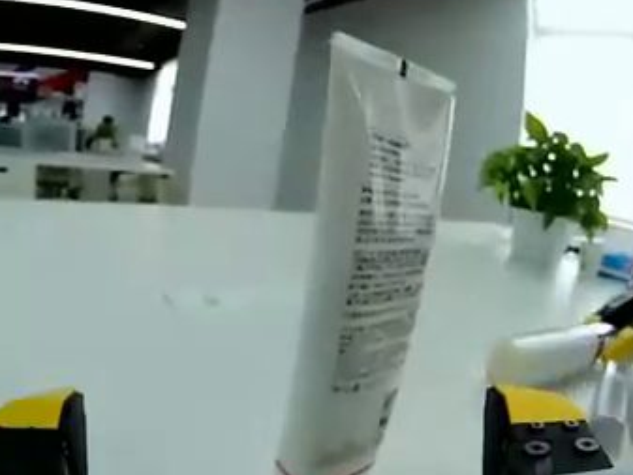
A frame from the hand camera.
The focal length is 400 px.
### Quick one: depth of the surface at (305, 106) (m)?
Its depth is about 3.74 m.

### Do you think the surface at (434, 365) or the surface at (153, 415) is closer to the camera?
That would be the surface at (153, 415).

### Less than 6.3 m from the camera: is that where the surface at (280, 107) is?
Yes

